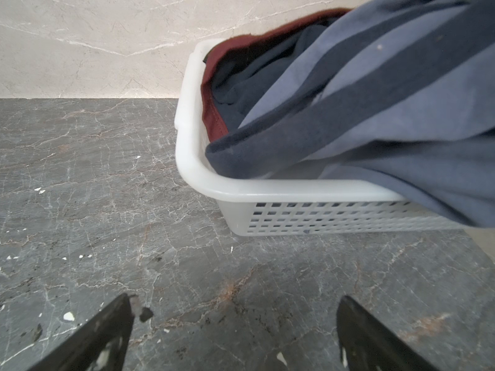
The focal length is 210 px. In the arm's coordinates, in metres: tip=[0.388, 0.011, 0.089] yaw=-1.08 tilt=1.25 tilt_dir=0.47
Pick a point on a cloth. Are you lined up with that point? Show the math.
Cloth: pixel (243, 48)
Going straight down, the gripper lands at: (230, 342)
Error right in the image ~ 0.001 m
Error up in the image ~ 0.134 m
Image right, in the arm's axes = (cos(yaw), sin(yaw)) = (cos(-1.08), sin(-1.08)) = (0.471, -0.882)
Image up, in the arm's axes = (-sin(yaw), cos(yaw)) = (0.882, 0.471)
Move = error right * image right + error up * image up = 0.001 * (0.471, -0.882) + 0.134 * (0.882, 0.471) = (0.119, 0.062) m
Goal = tip + move = (0.388, 0.011) + (0.119, 0.062) = (0.507, 0.073) m
Length of the move = sqrt(0.119**2 + 0.062**2) = 0.134 m
Lined up (within 0.02 m)? 0.134 >= 0.02, so no
